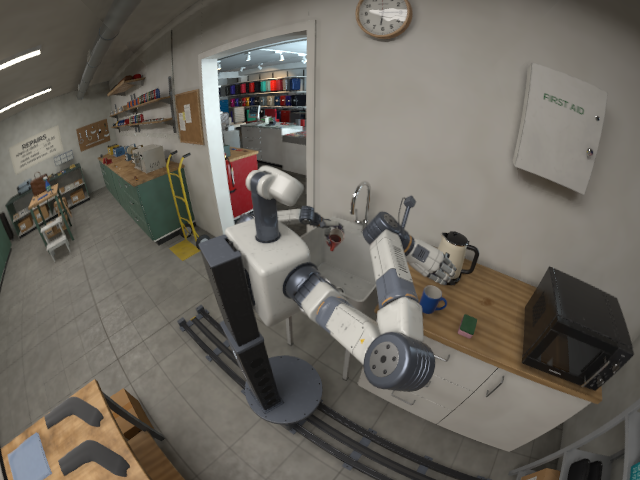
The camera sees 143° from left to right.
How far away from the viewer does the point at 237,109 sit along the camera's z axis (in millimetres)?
8726

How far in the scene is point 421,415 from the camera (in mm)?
1226

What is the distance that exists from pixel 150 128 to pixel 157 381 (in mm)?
3600

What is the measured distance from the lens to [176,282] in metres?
2.365

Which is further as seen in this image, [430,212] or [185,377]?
[185,377]

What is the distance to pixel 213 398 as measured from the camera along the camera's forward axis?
1416mm

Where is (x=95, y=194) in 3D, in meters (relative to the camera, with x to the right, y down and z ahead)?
(-5.678, -1.151, 4.682)

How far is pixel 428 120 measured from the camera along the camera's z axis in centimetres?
110.7

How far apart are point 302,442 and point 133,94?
5.228m

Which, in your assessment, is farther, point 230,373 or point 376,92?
point 230,373

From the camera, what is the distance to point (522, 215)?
1.000 meters

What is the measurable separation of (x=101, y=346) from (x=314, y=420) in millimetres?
1949

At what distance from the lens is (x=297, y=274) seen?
2.267 feet

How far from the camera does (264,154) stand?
217.37 inches

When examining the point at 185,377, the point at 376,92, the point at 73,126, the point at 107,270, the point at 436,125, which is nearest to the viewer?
the point at 436,125

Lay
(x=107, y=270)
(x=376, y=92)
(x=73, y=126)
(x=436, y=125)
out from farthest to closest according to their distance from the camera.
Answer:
(x=73, y=126) > (x=107, y=270) > (x=376, y=92) > (x=436, y=125)

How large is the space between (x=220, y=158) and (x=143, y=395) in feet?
7.666

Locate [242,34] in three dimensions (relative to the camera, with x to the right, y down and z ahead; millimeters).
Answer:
(-595, -1577, 1467)

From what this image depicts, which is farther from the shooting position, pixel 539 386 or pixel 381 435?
pixel 381 435

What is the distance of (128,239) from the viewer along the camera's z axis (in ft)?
9.895

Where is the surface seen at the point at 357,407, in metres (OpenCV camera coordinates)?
(0.245, 1.092, 1.420)

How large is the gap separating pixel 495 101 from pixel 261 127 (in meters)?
5.123

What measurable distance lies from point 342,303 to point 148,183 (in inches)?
116.98
